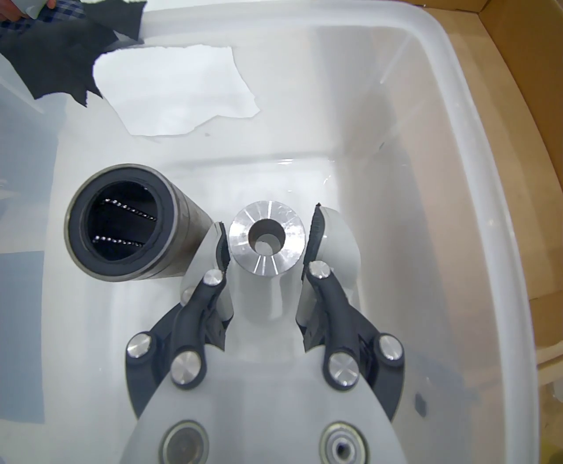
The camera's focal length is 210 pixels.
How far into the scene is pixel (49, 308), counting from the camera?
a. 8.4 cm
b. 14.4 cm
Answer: b.
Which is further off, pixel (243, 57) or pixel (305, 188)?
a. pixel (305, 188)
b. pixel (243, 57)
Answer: a.
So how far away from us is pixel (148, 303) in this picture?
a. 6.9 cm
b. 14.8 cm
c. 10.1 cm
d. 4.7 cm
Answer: b.
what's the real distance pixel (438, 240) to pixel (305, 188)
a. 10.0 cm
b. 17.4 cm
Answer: a.
